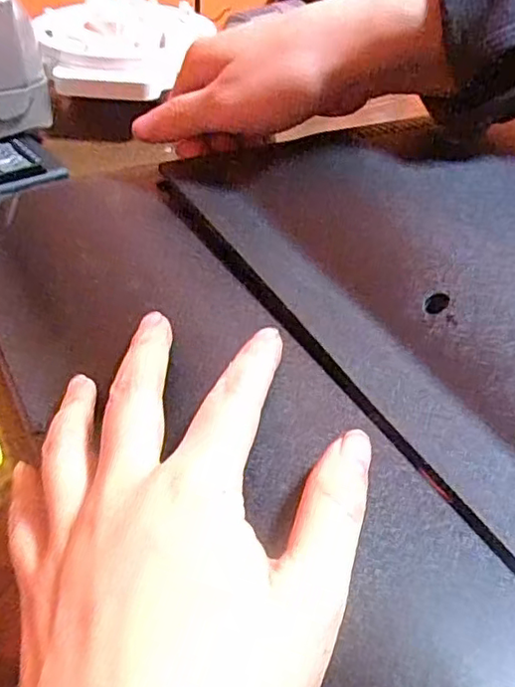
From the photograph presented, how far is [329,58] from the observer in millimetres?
262

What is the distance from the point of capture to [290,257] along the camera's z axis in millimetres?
251

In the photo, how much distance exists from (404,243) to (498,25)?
0.298 ft

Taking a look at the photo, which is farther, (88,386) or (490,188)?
(490,188)

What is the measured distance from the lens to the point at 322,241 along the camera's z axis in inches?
9.99

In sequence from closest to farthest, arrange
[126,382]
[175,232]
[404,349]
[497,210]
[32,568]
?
[32,568] → [126,382] → [404,349] → [497,210] → [175,232]

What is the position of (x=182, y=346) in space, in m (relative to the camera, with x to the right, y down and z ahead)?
(-0.027, 0.001, 0.219)

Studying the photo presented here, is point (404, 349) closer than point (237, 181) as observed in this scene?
Yes

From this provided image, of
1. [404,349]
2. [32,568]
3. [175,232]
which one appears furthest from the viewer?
[175,232]

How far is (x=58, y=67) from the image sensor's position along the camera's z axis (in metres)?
0.43

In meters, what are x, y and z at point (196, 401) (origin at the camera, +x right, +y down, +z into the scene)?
(-0.021, 0.020, 0.204)

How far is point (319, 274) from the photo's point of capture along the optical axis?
0.798 feet

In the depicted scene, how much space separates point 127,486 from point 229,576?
1.51 inches

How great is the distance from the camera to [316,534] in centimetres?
15.1

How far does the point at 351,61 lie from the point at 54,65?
27.0 centimetres

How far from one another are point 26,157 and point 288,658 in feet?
1.18

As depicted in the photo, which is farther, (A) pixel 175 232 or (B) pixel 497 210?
(A) pixel 175 232

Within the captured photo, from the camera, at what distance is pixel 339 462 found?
0.17 metres

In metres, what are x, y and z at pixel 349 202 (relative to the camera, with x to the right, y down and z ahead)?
(0.038, -0.058, 0.261)

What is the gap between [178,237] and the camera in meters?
0.28

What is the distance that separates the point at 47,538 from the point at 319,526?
0.253 ft

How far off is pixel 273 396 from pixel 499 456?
7.2 centimetres

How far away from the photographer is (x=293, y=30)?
10.32 inches
